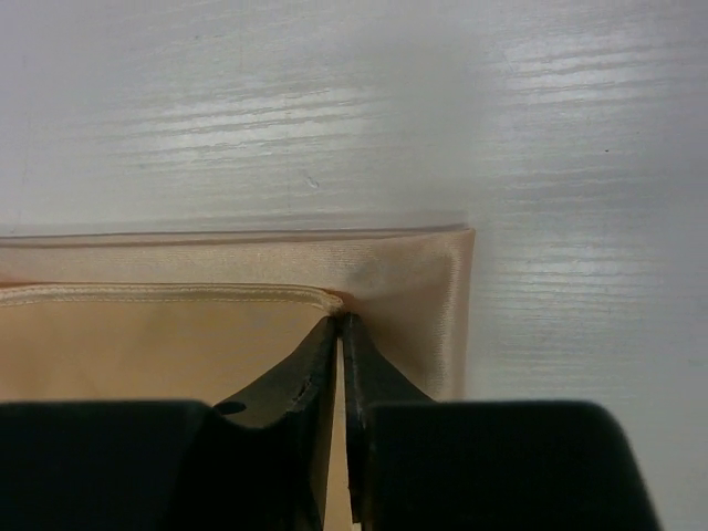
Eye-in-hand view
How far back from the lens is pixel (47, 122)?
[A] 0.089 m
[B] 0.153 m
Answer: [B] 0.153 m
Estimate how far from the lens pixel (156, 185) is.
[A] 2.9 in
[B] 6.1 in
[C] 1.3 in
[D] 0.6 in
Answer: [B] 6.1 in
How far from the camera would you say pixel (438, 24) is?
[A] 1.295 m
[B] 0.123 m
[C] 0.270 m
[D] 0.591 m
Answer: [B] 0.123 m
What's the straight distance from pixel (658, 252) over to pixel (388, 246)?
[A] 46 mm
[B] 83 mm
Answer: [B] 83 mm
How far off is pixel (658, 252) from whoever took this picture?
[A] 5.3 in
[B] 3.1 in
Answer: [A] 5.3 in
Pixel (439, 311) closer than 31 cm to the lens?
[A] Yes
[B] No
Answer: [A] Yes
